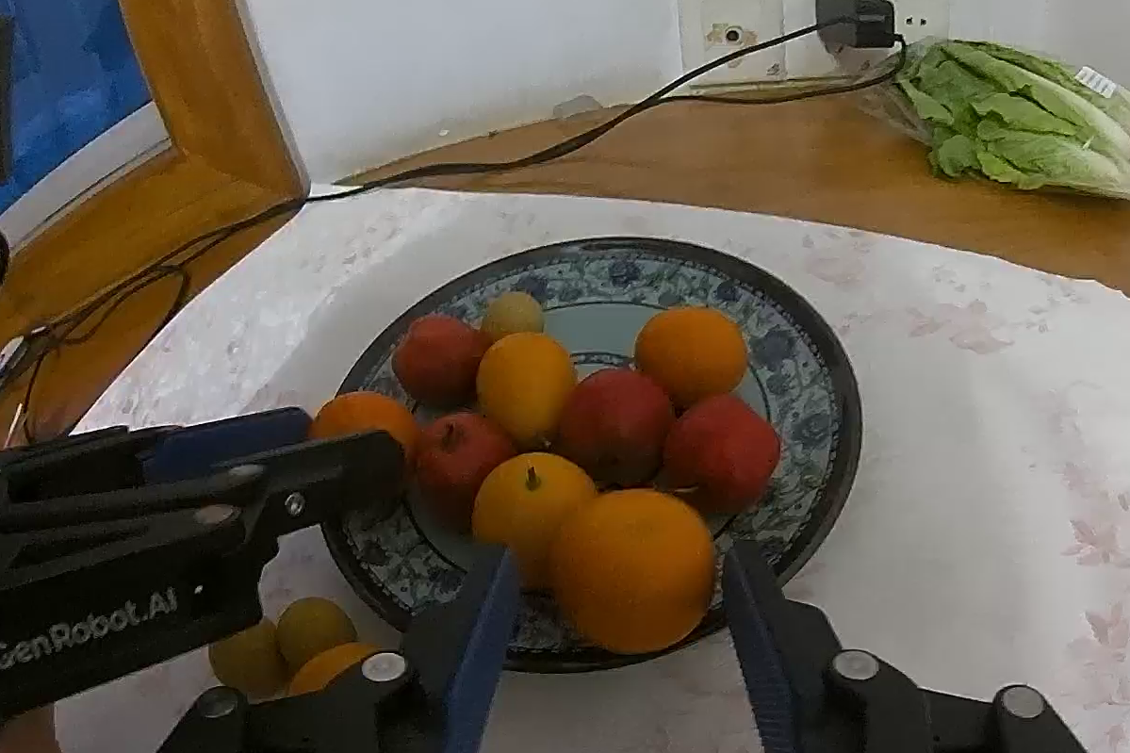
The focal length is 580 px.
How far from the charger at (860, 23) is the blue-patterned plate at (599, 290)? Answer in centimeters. 32.1
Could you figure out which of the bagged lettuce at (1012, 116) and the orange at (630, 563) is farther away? bagged lettuce
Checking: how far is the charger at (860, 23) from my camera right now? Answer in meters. 0.338
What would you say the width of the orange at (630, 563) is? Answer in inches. 1.2
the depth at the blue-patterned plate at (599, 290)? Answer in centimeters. 23.4
